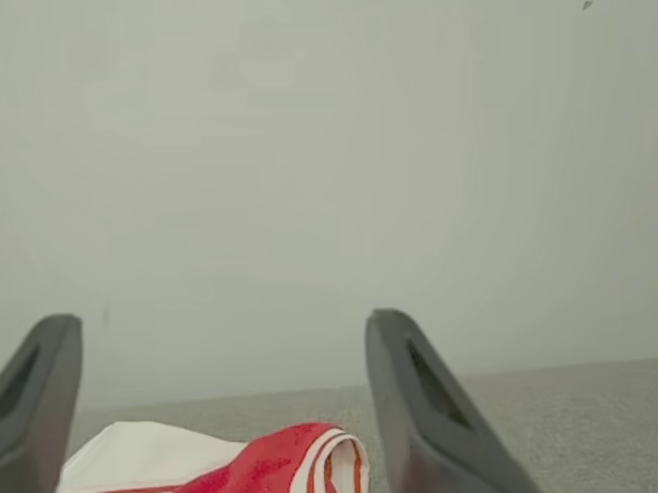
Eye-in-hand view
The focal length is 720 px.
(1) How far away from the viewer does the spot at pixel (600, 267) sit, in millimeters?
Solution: I'd estimate 583mm.
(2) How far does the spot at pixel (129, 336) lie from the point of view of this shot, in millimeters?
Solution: About 585mm.
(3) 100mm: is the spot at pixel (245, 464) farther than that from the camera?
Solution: yes
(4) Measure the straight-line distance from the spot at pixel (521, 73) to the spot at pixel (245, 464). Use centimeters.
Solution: 36.1cm
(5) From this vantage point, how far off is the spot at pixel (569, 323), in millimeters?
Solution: Somewhere near 595mm.
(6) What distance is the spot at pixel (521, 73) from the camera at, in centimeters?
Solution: 54.0cm.
